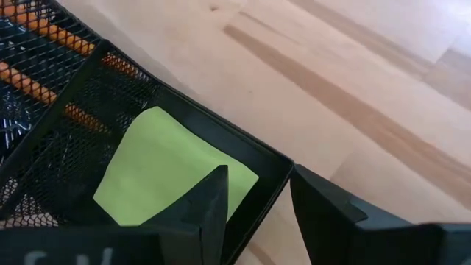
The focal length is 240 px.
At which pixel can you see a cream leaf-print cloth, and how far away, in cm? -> no cream leaf-print cloth in view
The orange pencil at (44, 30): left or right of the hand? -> left
